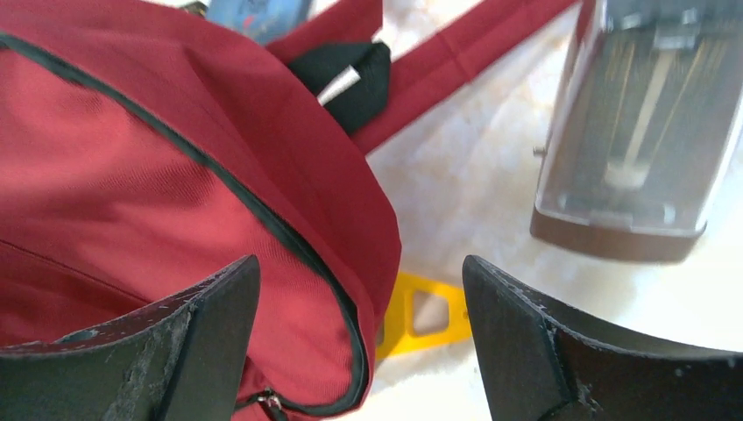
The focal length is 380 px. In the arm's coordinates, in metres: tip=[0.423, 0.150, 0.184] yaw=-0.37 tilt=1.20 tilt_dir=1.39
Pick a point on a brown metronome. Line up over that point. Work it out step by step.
Brown metronome: at (646, 132)
Going straight down, the gripper lands at: (458, 294)
Error right in the picture ≈ 0.104 m
Error up in the picture ≈ 0.042 m
Picture right, in the arm's axes = (cos(yaw), sin(yaw)) = (cos(-0.37), sin(-0.37)) = (0.932, -0.362)
Picture up, in the arm's axes = (-sin(yaw), cos(yaw)) = (0.362, 0.932)
Move = error right * picture right + error up * picture up = 0.104 * (0.932, -0.362) + 0.042 * (0.362, 0.932) = (0.112, 0.001) m
Target = tip + move = (0.423, 0.150) + (0.112, 0.001) = (0.535, 0.151) m
Length of the move = sqrt(0.112^2 + 0.001^2) = 0.112 m
Already lined up (within 0.02 m)? 0.112 >= 0.02, so no
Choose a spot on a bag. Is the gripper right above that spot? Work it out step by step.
Bag: at (184, 166)
Going straight down, the gripper lands at: (458, 294)
Error right in the picture ≈ -0.065 m
Error up in the picture ≈ 0.040 m
Picture right, in the arm's axes = (cos(yaw), sin(yaw)) = (cos(-0.37), sin(-0.37)) = (0.932, -0.362)
Picture up, in the arm's axes = (-sin(yaw), cos(yaw)) = (0.362, 0.932)
Move = error right * picture right + error up * picture up = -0.065 * (0.932, -0.362) + 0.040 * (0.362, 0.932) = (-0.046, 0.061) m
Target = tip + move = (0.423, 0.150) + (-0.046, 0.061) = (0.377, 0.211) m
Length of the move = sqrt((-0.046)^2 + 0.061^2) = 0.076 m
Lined up (within 0.02 m)? 0.076 >= 0.02, so no
